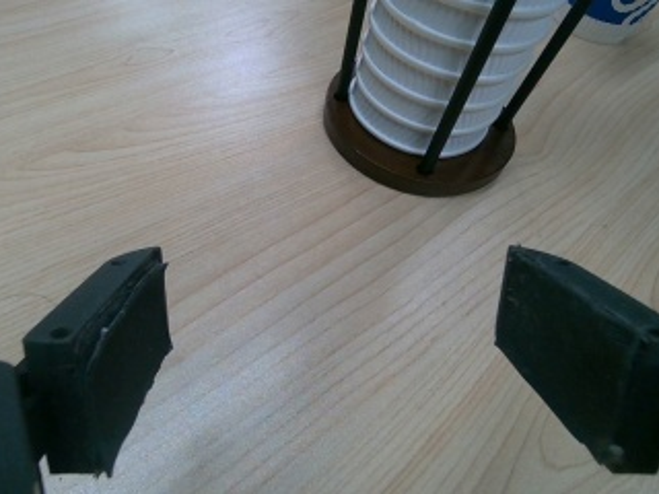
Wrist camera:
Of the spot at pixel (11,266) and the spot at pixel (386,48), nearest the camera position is the spot at pixel (11,266).
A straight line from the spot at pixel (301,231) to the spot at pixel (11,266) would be five inches long.
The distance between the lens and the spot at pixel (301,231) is eight inches.
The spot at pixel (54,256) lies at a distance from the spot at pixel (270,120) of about five inches.
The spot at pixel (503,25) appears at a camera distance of six inches.
